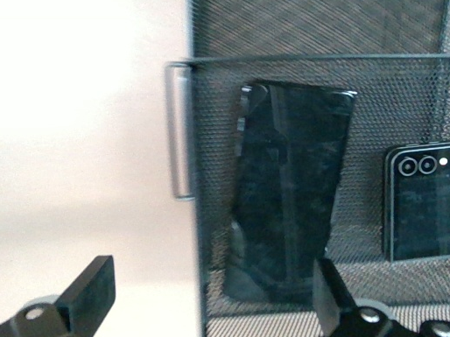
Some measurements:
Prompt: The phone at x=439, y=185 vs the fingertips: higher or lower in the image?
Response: Higher.

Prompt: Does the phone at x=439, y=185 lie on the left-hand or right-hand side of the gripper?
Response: Right!

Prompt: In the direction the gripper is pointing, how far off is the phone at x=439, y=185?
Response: 0.084 meters.

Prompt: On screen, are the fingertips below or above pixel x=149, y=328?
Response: Above.

